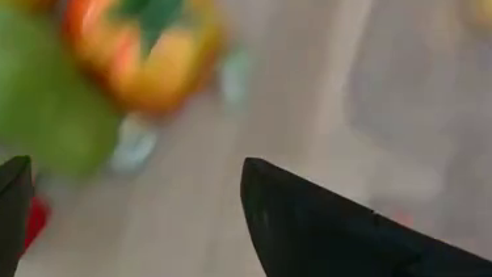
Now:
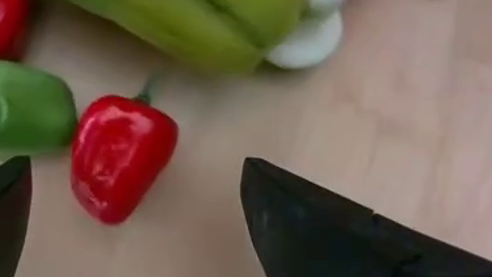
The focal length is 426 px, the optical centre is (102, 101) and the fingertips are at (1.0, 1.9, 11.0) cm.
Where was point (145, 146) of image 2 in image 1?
[31, 217]
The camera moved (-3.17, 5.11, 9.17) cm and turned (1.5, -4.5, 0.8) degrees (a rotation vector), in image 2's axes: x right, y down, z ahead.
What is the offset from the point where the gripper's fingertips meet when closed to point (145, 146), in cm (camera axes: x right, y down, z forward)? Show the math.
Same point in image 1: (31, 217)
Lens distortion: small
Corrected for the turn = (31, 217) rotated by (-1.5, 4.5, -0.8) degrees = (66, 229)
Disparity in y = 229 − 146 = 83 px
Pixels from centre = 229 − 101 = 128 px
Depth = (focal length × move down − pixels from centre × move ahead) / disparity = (426 × 5.11 − 128 × 9.17) / 83 = (2176.86 − 1173.76) / 83 = 1003.1 / 83 = 12.1 cm
Right of the camera = (x − centre x) × depth / focal length = (145 − 102) × 12.1 / 426 = 1.2 cm
Down from the camera = (y − centre y) × depth / focal length = (146 − 101) × 12.1 / 426 = 1.3 cm
Offset = (right, down, depth) − fingertips = (1.2, 1.3, 12.1) − (1.0, 1.9, 11.0) = (0.2, -0.6, 1.1) cm
Would the fingertips close on that exact spot? maybe
